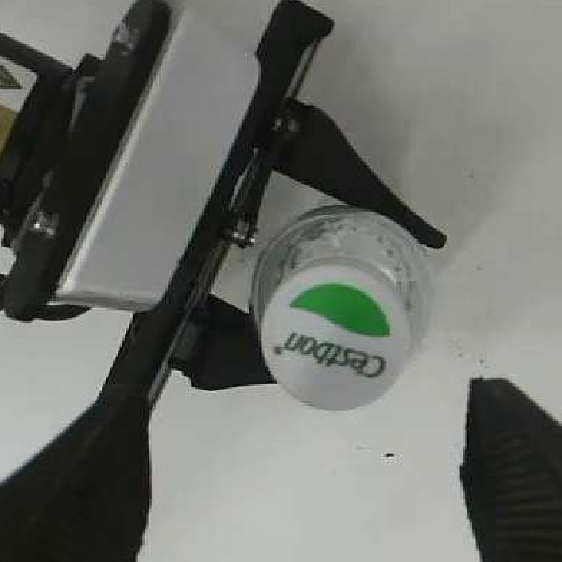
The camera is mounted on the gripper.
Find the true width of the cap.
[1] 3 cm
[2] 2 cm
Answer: [1]
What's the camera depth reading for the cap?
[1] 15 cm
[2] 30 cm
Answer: [1]
